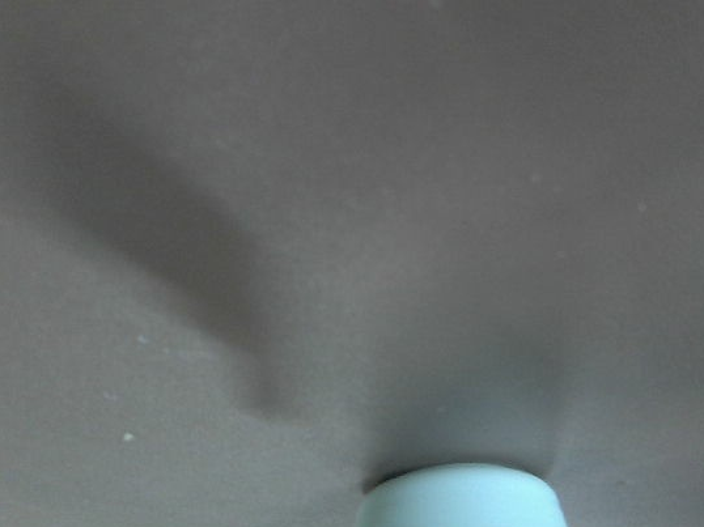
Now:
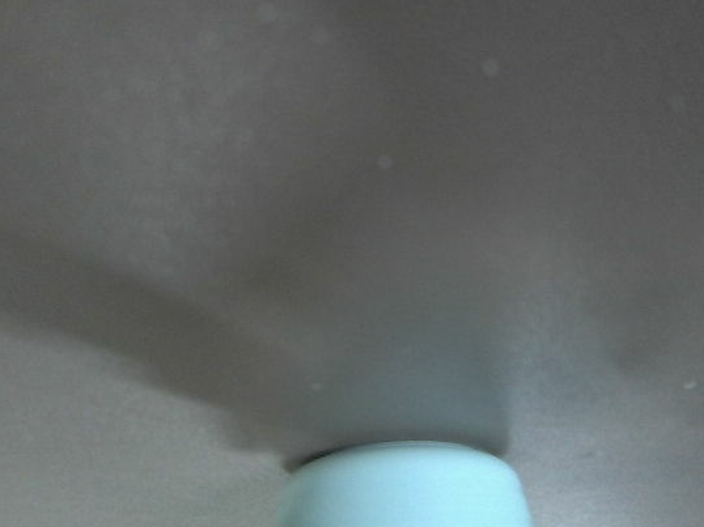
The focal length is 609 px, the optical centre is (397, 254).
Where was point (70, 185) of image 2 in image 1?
[367, 254]
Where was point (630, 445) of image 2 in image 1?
[655, 473]
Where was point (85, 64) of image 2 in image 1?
[423, 190]
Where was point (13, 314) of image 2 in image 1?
[264, 338]
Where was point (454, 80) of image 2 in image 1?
[620, 206]
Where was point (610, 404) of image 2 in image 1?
[650, 433]
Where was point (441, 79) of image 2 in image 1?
[613, 205]
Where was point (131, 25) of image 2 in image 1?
[460, 173]
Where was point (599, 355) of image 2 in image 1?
[654, 388]
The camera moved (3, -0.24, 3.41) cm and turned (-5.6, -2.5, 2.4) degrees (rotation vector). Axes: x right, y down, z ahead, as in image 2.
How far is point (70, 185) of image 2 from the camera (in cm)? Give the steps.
Same point in image 1: (367, 254)
Lens distortion: small
With the camera's turn undone = (367, 254) rotated by (5.6, 2.5, -2.4) degrees = (392, 195)
Parallax in x = 392 - 70 = 322 px
Pixels from centre = 392 - 397 = -5 px
Depth = (focal length * move right - pixels from centre * move ahead) / parallax = (609 * 3 - (-5) * 3.41) / 322 = (1827 - (-17.05)) / 322 = 1844.05 / 322 = 5.7 cm
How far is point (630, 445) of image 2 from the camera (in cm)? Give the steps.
Same point in image 1: (655, 473)
Lens distortion: small
With the camera's turn undone = (655, 473) rotated by (5.6, 2.5, -2.4) degrees = (687, 400)
Parallax in x = 687 - 630 = 57 px
Pixels from centre = 687 - 397 = 290 px
Depth = (focal length * move right - pixels from centre * move ahead) / parallax = (609 * 3 - 290 * 3.41) / 57 = (1827 - 988.9) / 57 = 838.1 / 57 = 14.7 cm
